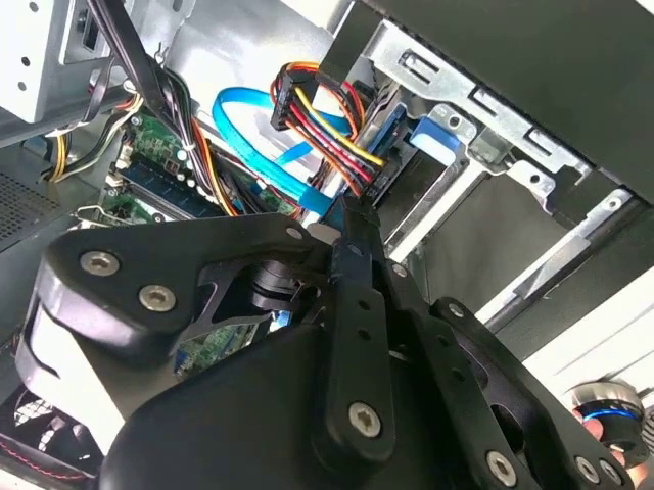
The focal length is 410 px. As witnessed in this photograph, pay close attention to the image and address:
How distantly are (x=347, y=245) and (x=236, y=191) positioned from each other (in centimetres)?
16.1

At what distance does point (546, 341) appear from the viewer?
0.517ft

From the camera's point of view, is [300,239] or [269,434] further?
[300,239]

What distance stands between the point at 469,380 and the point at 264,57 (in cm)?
27.0

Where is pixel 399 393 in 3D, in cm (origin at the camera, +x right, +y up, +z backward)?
(1.5, -3.1, -8.3)

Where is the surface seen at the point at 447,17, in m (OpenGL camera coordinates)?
(0.033, 0.061, -0.109)

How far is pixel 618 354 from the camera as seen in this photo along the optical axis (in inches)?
14.38

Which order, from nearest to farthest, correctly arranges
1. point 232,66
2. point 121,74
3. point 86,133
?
point 121,74, point 232,66, point 86,133

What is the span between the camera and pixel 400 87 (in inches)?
6.52

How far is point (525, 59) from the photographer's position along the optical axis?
11.2cm

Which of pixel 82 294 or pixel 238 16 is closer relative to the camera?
pixel 82 294

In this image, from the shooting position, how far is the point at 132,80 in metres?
0.195

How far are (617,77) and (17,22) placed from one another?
193 mm

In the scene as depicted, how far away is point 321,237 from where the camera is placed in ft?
0.419

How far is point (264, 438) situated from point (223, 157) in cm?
25.6

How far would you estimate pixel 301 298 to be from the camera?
0.361 feet

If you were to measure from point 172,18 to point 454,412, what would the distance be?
0.813 feet

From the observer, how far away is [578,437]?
0.091 metres

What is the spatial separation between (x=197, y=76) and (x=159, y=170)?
80mm

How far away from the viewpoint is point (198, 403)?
62mm

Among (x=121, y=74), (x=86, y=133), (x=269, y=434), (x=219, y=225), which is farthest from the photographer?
(x=86, y=133)

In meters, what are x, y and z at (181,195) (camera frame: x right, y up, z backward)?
(-0.113, 0.036, -0.316)

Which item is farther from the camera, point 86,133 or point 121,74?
point 86,133
